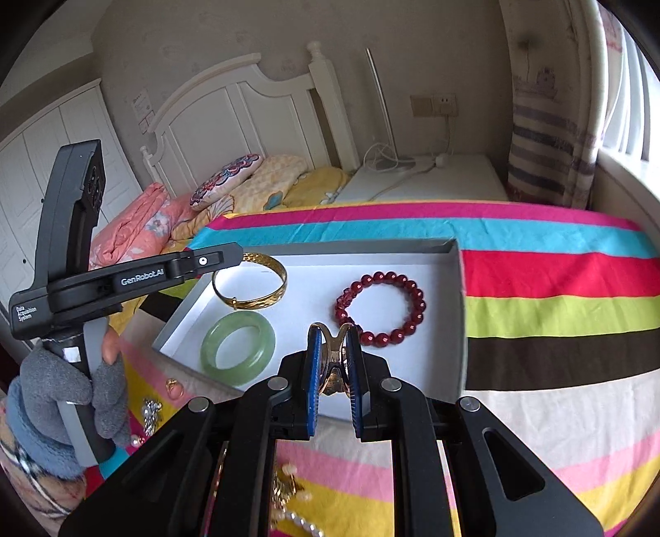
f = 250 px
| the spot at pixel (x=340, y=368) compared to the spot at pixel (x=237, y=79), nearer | the spot at pixel (x=340, y=368) |
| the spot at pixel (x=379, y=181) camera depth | 77 cm |
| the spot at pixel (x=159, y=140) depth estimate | 122 cm |
